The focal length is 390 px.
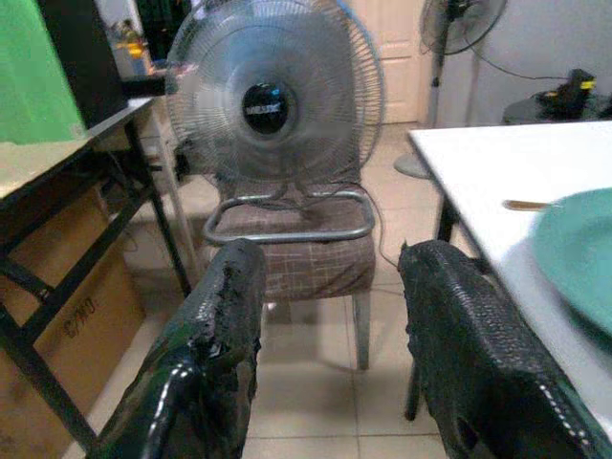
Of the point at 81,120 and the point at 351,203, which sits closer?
the point at 81,120

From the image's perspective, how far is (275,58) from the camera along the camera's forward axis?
27.55 inches

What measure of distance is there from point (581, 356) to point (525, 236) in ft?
0.45

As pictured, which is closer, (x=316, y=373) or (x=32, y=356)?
(x=32, y=356)

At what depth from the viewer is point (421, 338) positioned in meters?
0.09

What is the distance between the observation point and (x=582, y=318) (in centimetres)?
26.3

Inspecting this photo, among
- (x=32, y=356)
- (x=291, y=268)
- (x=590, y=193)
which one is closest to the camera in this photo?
(x=590, y=193)

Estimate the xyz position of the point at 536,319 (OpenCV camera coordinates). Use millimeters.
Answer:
(160, 66, 268)

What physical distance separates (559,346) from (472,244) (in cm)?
13.6

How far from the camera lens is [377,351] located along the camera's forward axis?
41.52 inches

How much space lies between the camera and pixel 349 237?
2.731 ft

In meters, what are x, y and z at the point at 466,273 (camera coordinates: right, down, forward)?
(0.032, 0.010, 0.077)

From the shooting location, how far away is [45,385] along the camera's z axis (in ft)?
2.15

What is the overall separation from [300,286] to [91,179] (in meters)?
0.52

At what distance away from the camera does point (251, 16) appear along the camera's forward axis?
680mm

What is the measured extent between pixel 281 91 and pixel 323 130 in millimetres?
117

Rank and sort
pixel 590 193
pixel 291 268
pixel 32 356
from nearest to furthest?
pixel 590 193, pixel 32 356, pixel 291 268

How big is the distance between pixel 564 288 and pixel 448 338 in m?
0.24

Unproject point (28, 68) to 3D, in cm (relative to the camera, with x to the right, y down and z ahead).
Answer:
(-48.6, -27.3, 67.7)

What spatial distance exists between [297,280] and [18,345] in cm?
50.0

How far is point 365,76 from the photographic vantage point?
738 mm

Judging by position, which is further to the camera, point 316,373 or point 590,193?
point 316,373

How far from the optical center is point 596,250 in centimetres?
30.5
